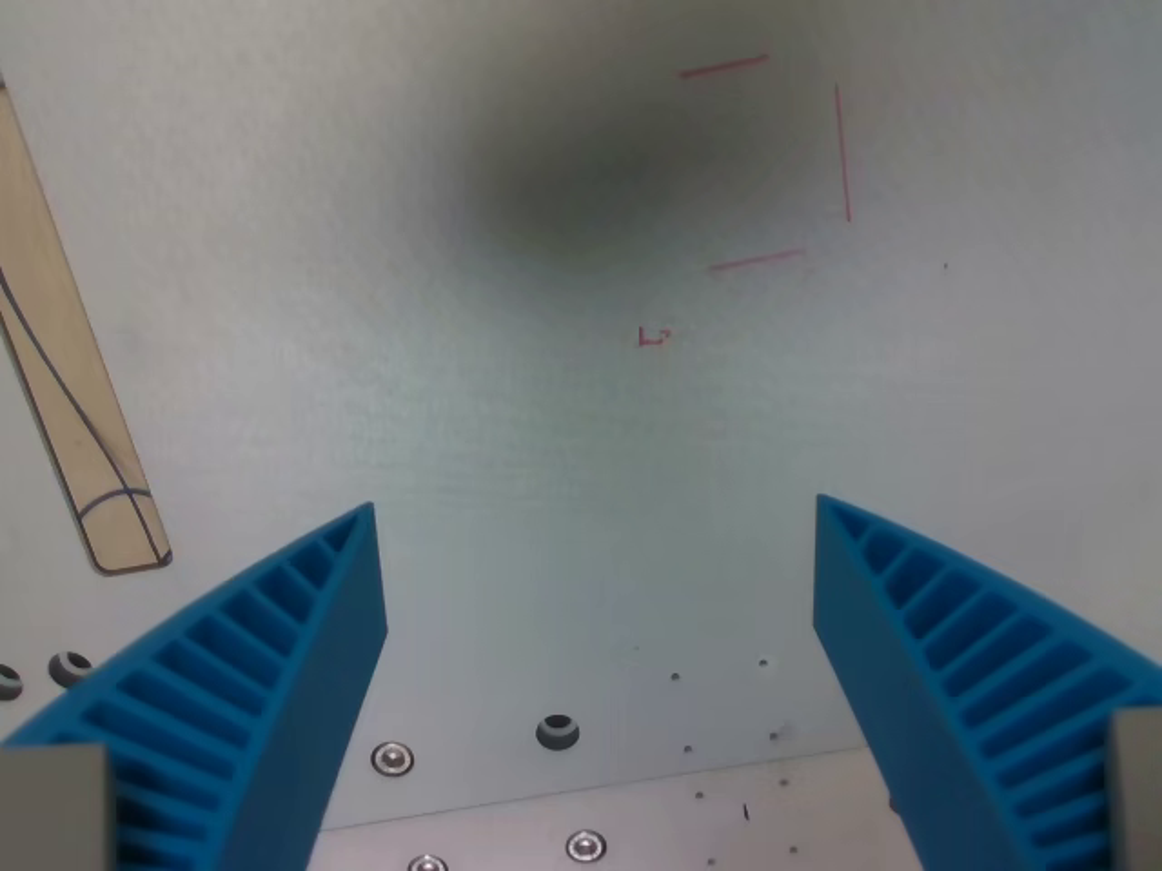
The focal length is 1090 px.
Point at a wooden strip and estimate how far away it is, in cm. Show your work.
Pixel: (73, 381)
Endpoints: (11, 348), (88, 321)
Span in pixels = sqrt((88 - 11)**2 + (348 - 321)**2) = 82 px
Real span ~ 3.0 cm
Distance = focal length * real span / span in pixels = 1090 * 3.0 / 82 = 39.9 cm
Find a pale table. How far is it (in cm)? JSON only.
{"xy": [545, 454], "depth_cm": 41.5}
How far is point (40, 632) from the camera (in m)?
0.443
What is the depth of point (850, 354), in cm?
40.0
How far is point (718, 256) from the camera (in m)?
0.385
